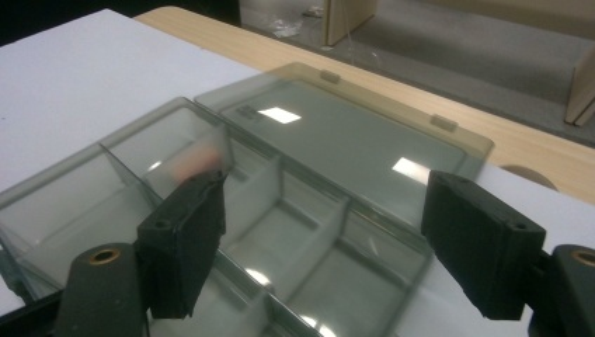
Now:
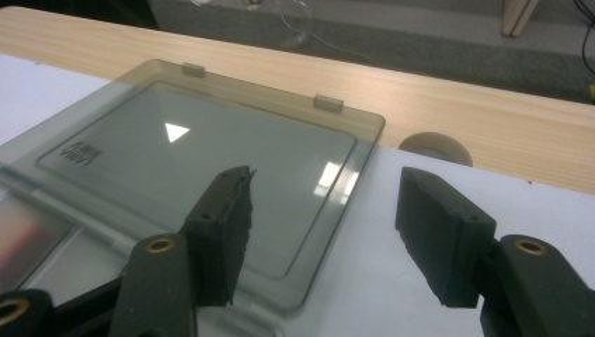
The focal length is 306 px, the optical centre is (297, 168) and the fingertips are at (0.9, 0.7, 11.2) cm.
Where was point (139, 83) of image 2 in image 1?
[284, 77]
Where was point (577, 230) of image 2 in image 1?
out of view
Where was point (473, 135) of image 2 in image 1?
[559, 174]
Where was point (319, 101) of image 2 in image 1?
[437, 120]
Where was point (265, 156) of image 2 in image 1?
[389, 150]
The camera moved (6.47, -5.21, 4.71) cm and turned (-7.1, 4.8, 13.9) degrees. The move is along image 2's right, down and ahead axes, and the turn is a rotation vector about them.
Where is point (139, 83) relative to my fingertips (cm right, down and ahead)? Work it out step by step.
Match in image 1: (284, 77)
Lens distortion: small
Without the rotation = (284, 77) rotated by (7.1, -4.8, -13.9) degrees = (230, 43)
Shift in x = 230 - 139 = 91 px
Pixels from centre = 230 - 297 = -67 px
Depth = (focal length * move right - pixels from centre * move ahead) / shift = (306 * 6.47 - (-67) * 4.71) / 91 = (1979.82 - (-315.57)) / 91 = 2295.39 / 91 = 25.2 cm
Right of the camera = (x - centre x) * depth / focal length = (139 - 297) * 25.2 / 306 = -13.0 cm
Down from the camera = (y - centre y) * depth / focal length = (83 - 168) * 25.2 / 306 = -7.0 cm
Offset = (right, down, depth) - fingertips = (-13.0, -7.0, 25.2) - (0.9, 0.7, 11.2) = (-13.9, -7.7, 14.0) cm
Between the fingers? no
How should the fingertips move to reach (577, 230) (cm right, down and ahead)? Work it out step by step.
Match in image 1: out of view, so can't triangulate
Depth: about 15.5 cm
Right of the camera = (x - centre x) * depth / focal length = (577 - 297) * 15.5 / 306 = 14.2 cm
Down from the camera = (y - centre y) * depth / focal length = (230 - 168) * 15.5 / 306 = 3.1 cm
Offset = (right, down, depth) - fingertips = (14.2, 3.1, 15.5) - (0.9, 0.7, 11.2) = (13.3, 2.4, 4.3) cm
Between the fingers? no
